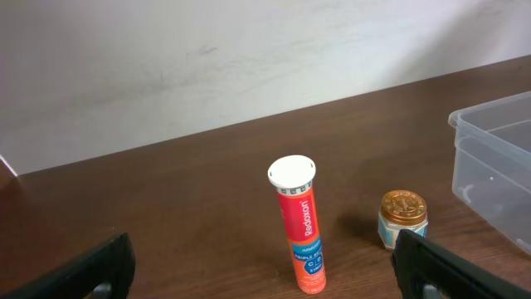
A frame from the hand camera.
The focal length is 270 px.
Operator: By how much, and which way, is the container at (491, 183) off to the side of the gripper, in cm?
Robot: 21.4 centimetres to the right, approximately.
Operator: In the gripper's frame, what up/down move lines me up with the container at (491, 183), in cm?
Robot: The up/down offset of the container at (491, 183) from the tool axis, in gripper coordinates, is 6.8 centimetres down.
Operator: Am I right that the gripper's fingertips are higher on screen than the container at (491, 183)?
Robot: No.
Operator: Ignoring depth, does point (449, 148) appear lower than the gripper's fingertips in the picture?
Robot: No.
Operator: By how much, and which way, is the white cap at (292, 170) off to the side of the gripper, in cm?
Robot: 1.8 centimetres to the right, approximately.
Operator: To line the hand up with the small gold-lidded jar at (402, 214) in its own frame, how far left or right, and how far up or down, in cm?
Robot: It's 12.2 centimetres to the right and 8.5 centimetres down in the gripper's frame.
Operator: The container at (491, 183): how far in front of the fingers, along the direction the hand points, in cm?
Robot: Still 14.3 centimetres.
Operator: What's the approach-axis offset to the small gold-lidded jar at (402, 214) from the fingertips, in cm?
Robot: The small gold-lidded jar at (402, 214): 11.9 centimetres.
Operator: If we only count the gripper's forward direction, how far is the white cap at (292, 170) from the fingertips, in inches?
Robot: Roughly 3.4 inches ahead of the tips.
